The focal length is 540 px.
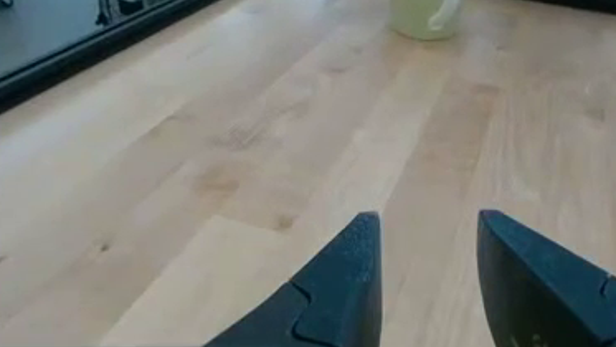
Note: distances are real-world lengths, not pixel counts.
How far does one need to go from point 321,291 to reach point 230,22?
1.838ft

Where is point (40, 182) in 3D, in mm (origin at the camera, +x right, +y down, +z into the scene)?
(-170, 5, 367)

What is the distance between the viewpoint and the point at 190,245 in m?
0.319

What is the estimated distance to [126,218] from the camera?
0.337 m

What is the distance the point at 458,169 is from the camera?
372mm

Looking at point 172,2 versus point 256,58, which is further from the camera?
point 172,2

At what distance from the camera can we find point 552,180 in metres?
0.360

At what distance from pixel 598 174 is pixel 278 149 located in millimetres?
234

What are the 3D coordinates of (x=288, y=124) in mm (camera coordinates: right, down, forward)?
(-14, -39, 424)

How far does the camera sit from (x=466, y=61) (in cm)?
51.6

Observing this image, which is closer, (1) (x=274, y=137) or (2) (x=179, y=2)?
(1) (x=274, y=137)

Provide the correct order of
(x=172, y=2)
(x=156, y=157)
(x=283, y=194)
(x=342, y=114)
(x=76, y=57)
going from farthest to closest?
(x=172, y=2) → (x=76, y=57) → (x=342, y=114) → (x=156, y=157) → (x=283, y=194)

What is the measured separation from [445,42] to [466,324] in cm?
36.9

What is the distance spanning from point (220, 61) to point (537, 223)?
0.325 m

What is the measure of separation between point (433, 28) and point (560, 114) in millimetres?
169

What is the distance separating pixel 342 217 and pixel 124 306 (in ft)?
0.425

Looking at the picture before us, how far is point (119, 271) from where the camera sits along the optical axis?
304 millimetres

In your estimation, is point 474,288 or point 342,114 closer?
point 474,288

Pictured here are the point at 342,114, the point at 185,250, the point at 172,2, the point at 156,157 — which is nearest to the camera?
the point at 185,250

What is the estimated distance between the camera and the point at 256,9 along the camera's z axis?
631mm

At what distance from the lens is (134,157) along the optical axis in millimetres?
388

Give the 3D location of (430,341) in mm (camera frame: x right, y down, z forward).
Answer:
(60, 82, 262)

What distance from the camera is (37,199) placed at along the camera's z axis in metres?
0.355
